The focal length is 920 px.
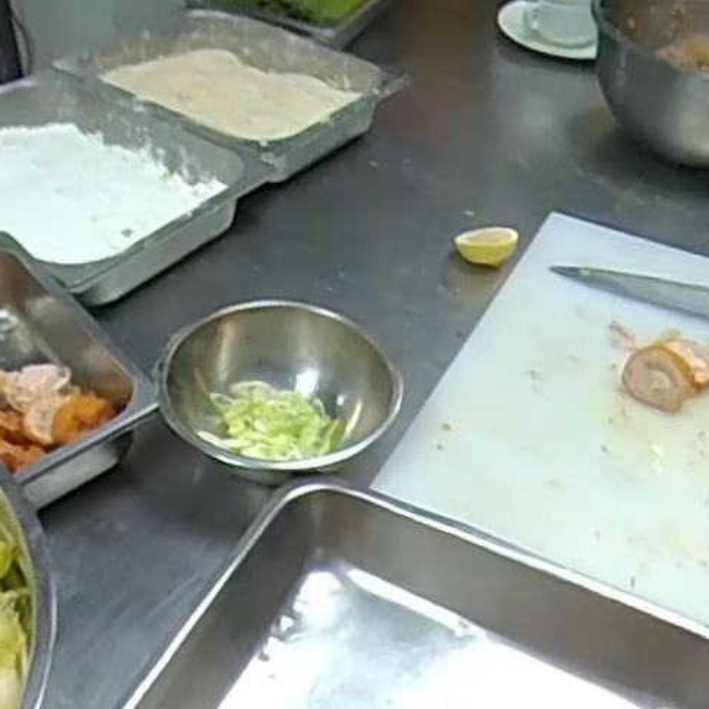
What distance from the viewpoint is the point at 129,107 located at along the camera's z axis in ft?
3.362

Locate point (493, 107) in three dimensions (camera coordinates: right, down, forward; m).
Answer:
(0.186, -0.331, 1.232)

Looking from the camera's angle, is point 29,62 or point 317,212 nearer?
point 317,212

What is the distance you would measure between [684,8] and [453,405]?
840 millimetres

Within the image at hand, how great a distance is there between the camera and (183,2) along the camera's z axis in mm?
1297

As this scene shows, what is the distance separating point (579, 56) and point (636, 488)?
2.828 ft

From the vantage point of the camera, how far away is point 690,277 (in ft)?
2.885

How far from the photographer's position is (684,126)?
3.367 feet

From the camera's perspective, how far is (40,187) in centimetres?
98.1

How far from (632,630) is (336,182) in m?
0.636

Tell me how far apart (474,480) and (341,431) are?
4.52 inches

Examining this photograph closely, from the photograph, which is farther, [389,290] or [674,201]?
[674,201]

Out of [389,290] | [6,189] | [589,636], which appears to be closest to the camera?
[589,636]

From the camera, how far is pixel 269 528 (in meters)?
0.570

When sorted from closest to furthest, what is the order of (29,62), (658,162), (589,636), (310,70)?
(589,636) → (658,162) → (310,70) → (29,62)

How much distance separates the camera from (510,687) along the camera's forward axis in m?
0.565

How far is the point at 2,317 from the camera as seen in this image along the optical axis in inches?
31.28

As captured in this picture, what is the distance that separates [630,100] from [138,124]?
552 mm

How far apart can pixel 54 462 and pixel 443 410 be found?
0.958ft

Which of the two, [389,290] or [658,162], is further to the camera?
[658,162]

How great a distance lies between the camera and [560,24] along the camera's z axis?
1327 millimetres

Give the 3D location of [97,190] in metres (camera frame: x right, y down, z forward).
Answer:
(-0.273, -0.173, 0.983)

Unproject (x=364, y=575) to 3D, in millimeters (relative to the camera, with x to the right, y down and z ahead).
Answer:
(7, 145, 598)
